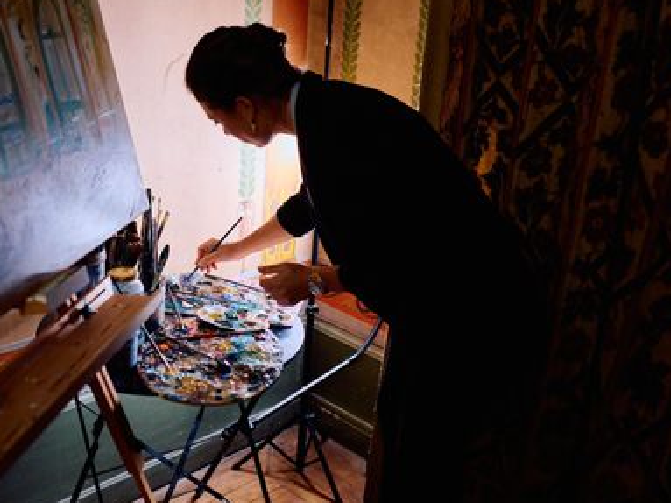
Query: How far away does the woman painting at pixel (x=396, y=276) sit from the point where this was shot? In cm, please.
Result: 201.4 cm
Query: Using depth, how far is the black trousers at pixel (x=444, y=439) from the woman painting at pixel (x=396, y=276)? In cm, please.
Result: 43.1 cm
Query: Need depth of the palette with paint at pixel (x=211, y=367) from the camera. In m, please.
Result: 2.221 m
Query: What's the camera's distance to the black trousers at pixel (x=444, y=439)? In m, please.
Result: 2.135 m
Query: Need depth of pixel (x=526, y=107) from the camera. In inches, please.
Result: 83.9 in
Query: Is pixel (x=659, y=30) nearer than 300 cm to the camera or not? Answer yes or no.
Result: Yes
